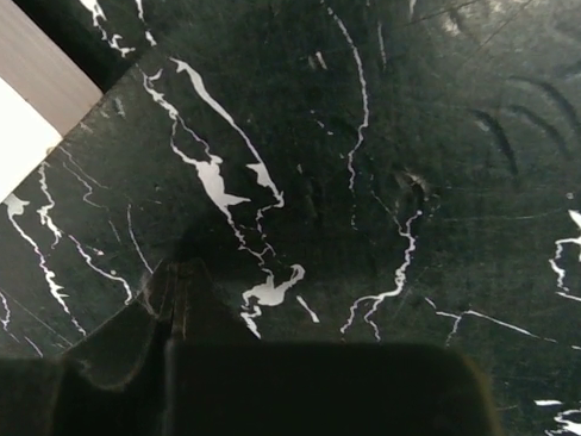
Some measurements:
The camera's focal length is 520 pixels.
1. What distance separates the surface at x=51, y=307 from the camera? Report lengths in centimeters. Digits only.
17.2
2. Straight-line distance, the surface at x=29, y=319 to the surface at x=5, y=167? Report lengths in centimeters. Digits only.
7.9
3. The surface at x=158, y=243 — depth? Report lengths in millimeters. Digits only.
145
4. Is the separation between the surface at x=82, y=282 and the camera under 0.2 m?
Yes.
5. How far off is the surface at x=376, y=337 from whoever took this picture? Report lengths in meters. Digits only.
0.156
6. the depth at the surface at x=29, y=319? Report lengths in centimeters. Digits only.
17.8
